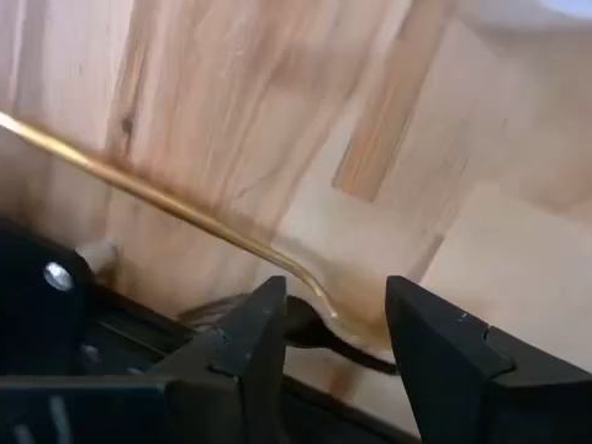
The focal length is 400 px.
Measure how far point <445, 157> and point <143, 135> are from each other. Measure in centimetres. Around 11.0 cm, point to point.
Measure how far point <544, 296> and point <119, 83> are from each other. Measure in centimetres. Around 17.1 cm, point to point.
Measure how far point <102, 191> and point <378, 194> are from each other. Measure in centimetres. Around 10.9 cm, point to point.
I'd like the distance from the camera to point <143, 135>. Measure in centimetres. About 15.2 cm.
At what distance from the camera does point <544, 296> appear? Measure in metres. 0.135 m or so.
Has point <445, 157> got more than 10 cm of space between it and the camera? yes
